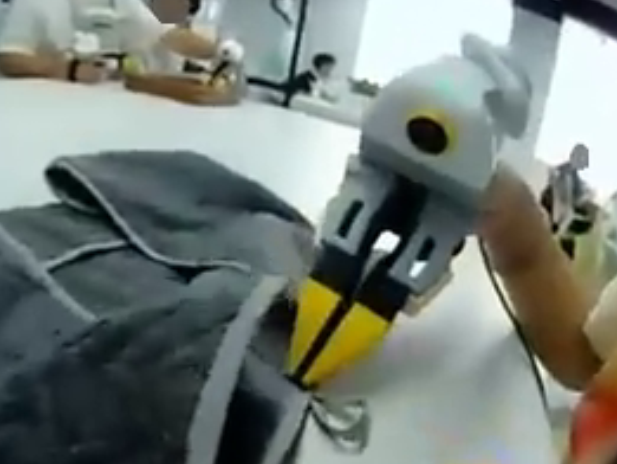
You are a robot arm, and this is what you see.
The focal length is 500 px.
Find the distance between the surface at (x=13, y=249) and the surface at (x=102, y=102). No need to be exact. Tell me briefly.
87 centimetres
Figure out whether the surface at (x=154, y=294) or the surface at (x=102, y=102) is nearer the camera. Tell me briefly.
The surface at (x=154, y=294) is closer.
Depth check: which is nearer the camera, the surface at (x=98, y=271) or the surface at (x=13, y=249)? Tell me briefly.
It's the surface at (x=13, y=249).
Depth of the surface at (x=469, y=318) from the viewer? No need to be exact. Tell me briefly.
That's 41 centimetres.
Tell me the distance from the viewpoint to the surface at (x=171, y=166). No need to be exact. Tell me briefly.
About 41 centimetres from the camera.
